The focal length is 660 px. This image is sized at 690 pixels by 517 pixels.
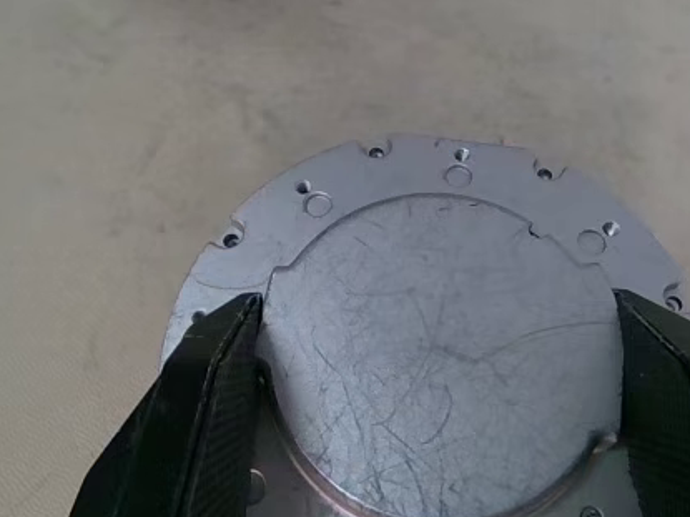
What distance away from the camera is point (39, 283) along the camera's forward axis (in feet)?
0.46

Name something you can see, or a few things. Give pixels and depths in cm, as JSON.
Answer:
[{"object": "pale table", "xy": [87, 20], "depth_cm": 17.1}, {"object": "round grey metal lid", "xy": [436, 371], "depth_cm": 9.5}]

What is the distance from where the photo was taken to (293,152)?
0.15 m

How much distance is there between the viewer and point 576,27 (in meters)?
0.17

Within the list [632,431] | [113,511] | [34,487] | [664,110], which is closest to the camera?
[113,511]

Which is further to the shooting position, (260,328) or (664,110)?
(664,110)

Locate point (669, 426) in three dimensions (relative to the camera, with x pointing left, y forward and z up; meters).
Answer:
(-0.041, 0.082, -0.021)

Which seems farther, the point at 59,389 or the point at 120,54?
the point at 120,54

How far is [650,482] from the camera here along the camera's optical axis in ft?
0.28

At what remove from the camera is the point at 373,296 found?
10.2cm

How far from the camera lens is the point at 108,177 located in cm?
15.1

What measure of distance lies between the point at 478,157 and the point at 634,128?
61 mm

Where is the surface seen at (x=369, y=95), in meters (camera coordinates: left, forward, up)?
(-0.006, 0.160, 0.040)

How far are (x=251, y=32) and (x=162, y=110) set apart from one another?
0.106 feet

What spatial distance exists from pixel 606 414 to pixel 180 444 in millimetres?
60

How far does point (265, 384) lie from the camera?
0.10 meters

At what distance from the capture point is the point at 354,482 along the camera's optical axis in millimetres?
91

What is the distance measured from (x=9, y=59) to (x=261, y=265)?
106 millimetres
